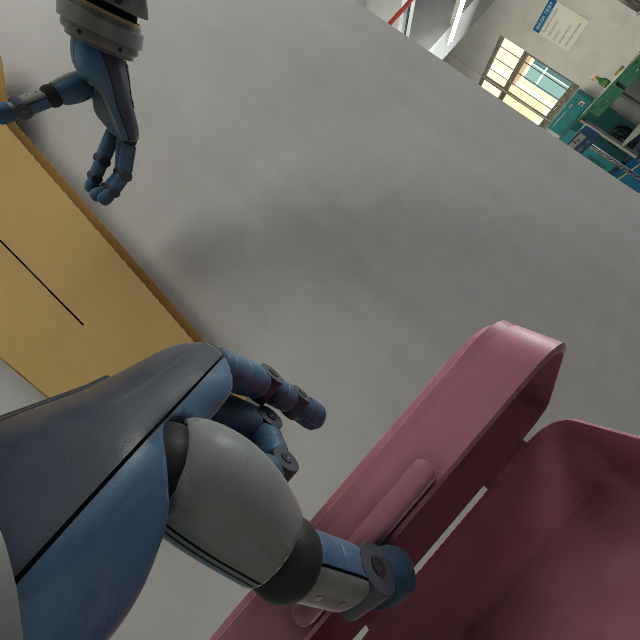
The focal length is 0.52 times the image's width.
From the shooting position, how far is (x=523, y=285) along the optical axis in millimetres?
423

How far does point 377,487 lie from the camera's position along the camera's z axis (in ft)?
0.424

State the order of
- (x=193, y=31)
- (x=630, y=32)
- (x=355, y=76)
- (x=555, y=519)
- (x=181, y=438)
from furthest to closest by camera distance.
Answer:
1. (x=630, y=32)
2. (x=193, y=31)
3. (x=355, y=76)
4. (x=555, y=519)
5. (x=181, y=438)

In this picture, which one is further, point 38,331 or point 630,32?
point 630,32

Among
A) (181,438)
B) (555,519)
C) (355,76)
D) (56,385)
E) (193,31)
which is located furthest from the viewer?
(193,31)

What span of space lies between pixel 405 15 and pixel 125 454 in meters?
4.704

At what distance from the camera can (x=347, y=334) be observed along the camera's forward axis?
0.434 m

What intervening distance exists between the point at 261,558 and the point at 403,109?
0.527 meters

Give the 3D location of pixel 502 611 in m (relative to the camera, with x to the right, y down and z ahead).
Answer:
(0.106, 0.169, 0.201)

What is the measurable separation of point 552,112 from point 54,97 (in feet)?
23.098

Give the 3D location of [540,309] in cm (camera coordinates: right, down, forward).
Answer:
(26.5, -1.3, 41.8)

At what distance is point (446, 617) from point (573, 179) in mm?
483

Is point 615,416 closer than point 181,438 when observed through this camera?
No

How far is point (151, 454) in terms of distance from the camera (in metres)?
0.065

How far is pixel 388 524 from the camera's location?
4.59 inches

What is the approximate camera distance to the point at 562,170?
17.15 inches

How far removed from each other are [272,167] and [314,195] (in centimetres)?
7.1

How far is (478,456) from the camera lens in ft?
0.769

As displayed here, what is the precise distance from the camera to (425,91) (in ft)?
1.522

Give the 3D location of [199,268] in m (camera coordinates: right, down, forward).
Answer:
(-0.160, -0.068, 0.461)

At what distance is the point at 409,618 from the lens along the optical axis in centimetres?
22.0

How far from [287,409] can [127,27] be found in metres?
0.361

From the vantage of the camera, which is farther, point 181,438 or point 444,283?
point 444,283
